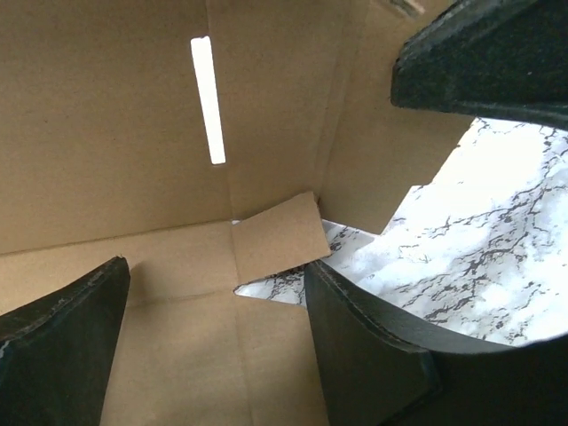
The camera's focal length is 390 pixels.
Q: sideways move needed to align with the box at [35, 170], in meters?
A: 0.06 m left.
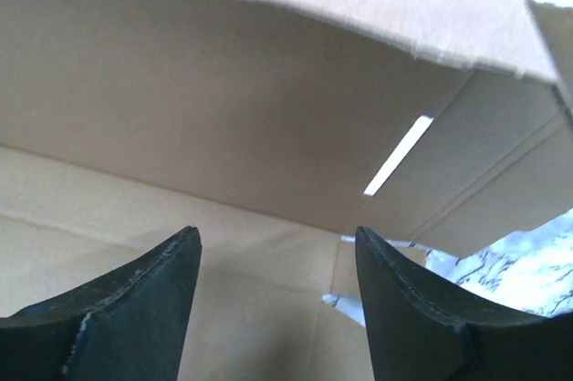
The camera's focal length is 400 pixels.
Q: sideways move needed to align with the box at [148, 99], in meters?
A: 0.04 m left.
